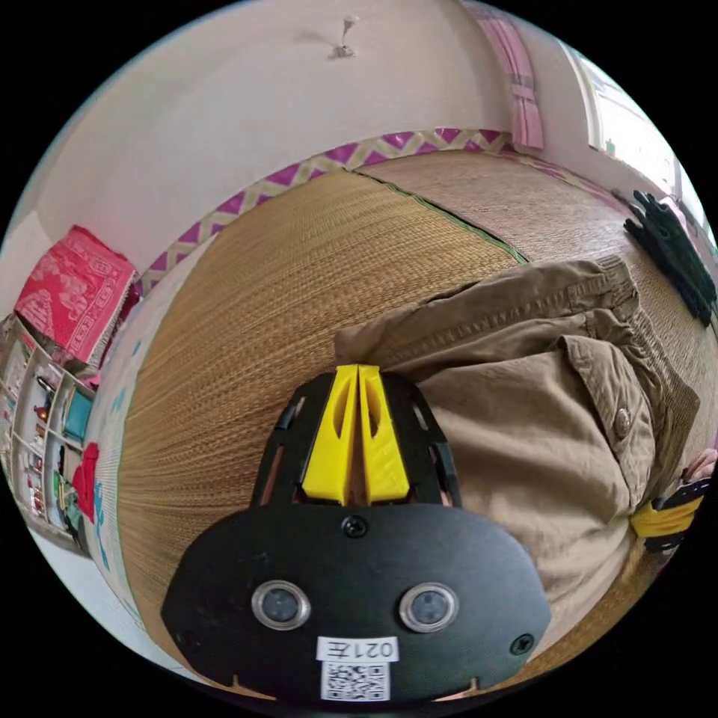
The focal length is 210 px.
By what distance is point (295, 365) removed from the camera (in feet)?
1.130

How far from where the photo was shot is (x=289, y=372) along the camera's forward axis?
34.0 cm
